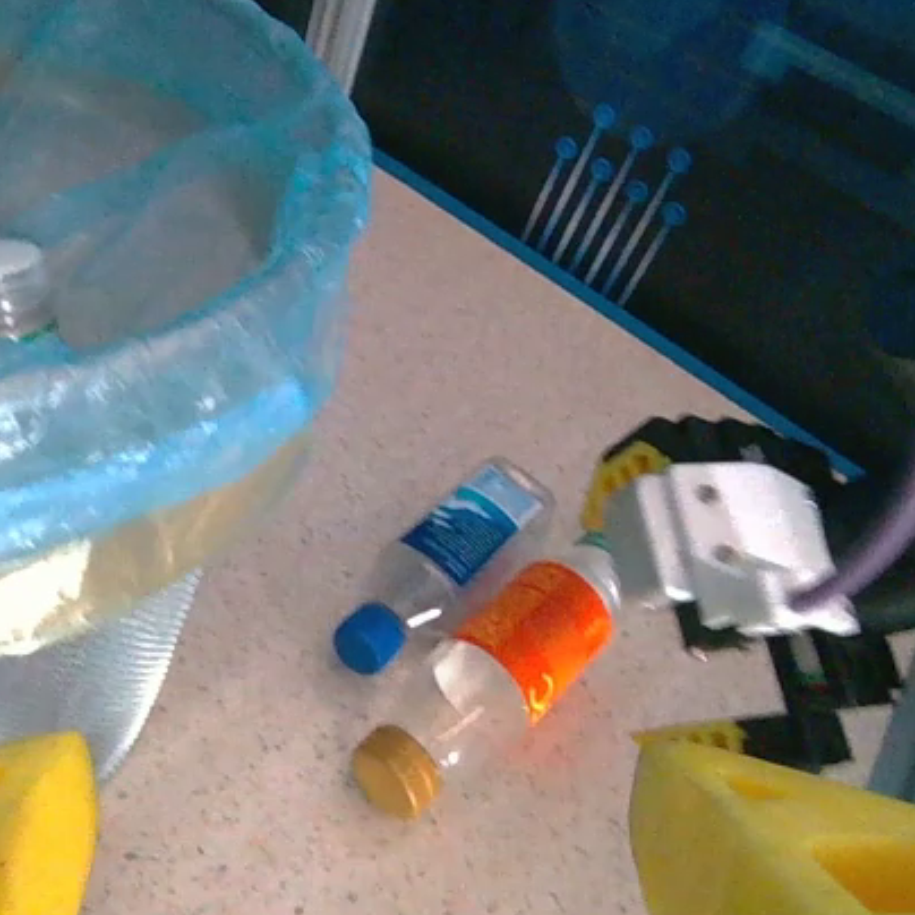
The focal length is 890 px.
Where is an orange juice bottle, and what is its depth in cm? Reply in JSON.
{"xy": [512, 657], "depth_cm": 41.5}
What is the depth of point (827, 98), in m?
0.620
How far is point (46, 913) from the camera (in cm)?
8.1
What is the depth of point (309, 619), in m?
0.472
